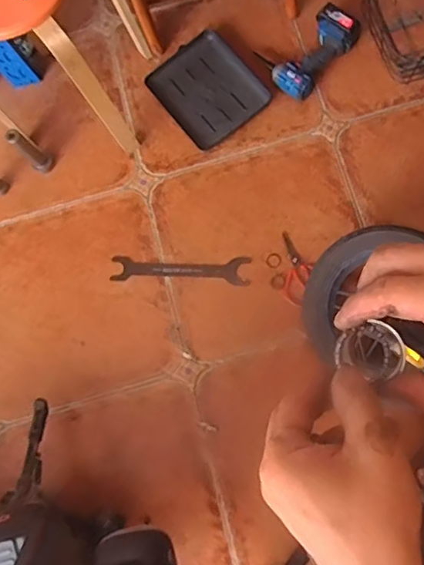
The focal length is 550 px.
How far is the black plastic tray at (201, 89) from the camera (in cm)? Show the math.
Edges: (178, 49), (243, 126)
Actual span ≈ 25.9 cm
Span in the image = √((243 − 178)² + (126 − 49)²) = 101 px
Depth = focal length × actual span ÷ span in the image = 550 × 25.9 ÷ 101 = 141.0 cm
